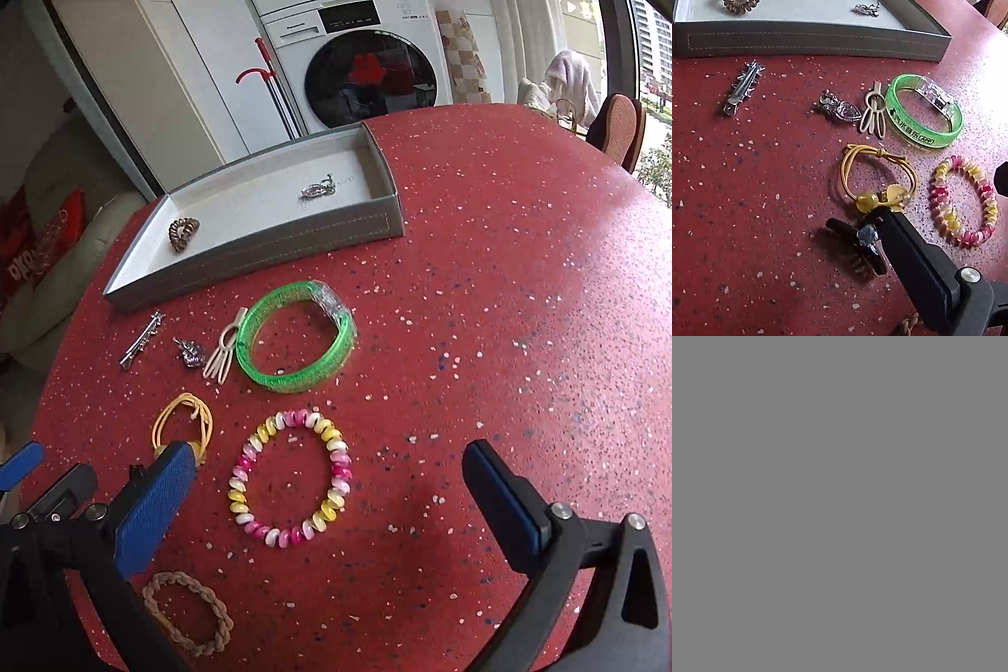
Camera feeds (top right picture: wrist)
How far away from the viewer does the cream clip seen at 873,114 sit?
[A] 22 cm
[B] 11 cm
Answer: [A]
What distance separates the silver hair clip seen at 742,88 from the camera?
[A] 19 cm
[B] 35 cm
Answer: [A]
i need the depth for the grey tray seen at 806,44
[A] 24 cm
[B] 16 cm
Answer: [A]
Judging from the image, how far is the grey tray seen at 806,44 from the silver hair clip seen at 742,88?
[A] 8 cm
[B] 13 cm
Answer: [A]
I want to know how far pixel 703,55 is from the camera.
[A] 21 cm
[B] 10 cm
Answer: [A]
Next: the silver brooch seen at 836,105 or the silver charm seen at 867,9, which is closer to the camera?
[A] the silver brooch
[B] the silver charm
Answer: [A]
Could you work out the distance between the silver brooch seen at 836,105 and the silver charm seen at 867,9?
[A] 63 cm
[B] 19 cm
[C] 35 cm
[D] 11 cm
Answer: [B]
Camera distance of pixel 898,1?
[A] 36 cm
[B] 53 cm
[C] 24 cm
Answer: [A]
